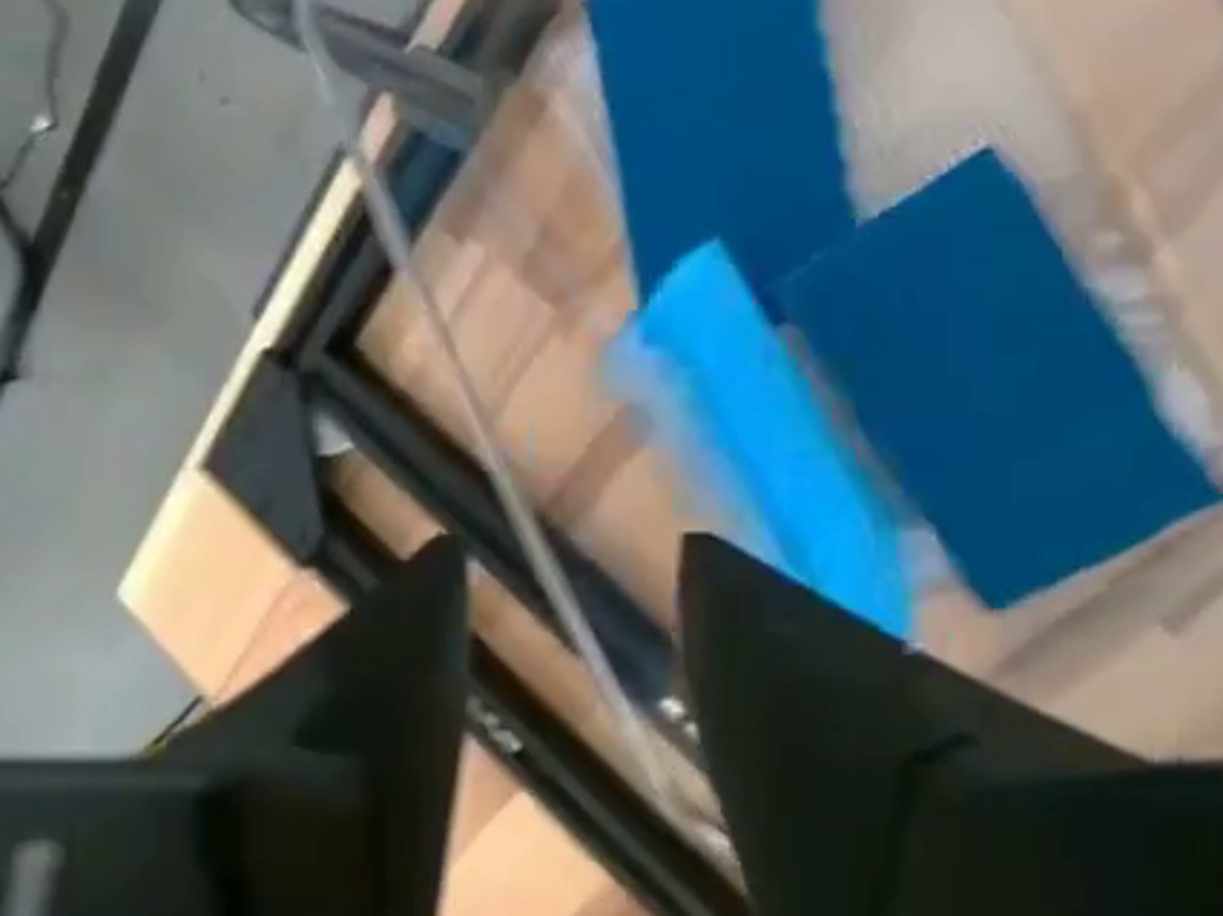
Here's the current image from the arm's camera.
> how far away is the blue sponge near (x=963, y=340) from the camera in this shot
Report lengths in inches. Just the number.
9.0
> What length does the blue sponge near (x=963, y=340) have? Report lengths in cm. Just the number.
10.2
